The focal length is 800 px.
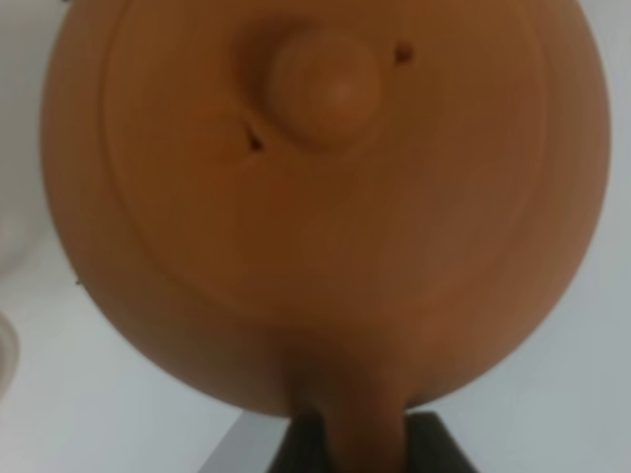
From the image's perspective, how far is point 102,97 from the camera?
124 mm

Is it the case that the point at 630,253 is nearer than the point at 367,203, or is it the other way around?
the point at 367,203

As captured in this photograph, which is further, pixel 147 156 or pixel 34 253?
pixel 34 253

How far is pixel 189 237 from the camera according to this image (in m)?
0.120

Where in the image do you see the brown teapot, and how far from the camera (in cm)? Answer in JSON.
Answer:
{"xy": [327, 168], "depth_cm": 12.3}

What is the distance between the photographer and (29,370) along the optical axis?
286 millimetres

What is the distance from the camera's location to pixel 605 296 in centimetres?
44.3

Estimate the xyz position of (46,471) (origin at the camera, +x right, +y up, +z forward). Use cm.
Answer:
(-11.0, -9.6, 33.0)

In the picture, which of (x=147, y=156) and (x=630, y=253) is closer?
(x=147, y=156)

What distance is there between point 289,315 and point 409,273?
1.9 centimetres

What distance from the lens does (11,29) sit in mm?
199

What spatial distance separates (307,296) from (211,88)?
0.036 meters

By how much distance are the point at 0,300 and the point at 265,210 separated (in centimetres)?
16.2

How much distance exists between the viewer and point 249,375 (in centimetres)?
12.1

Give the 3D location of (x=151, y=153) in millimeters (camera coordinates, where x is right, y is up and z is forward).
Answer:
(-25, 13, 123)

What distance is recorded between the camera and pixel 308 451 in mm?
102

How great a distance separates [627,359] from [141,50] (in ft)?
1.259

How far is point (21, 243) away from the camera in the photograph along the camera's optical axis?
24.6 centimetres
